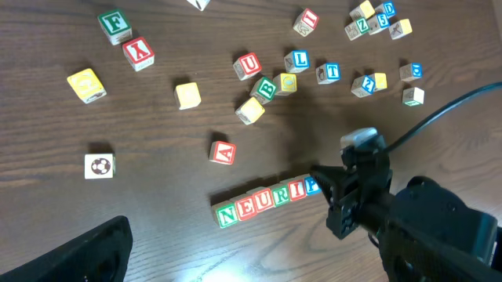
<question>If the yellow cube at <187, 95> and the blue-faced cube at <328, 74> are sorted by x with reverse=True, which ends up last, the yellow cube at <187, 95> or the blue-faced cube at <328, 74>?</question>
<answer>The yellow cube</answer>
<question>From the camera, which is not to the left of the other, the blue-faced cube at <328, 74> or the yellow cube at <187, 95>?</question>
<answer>The blue-faced cube</answer>
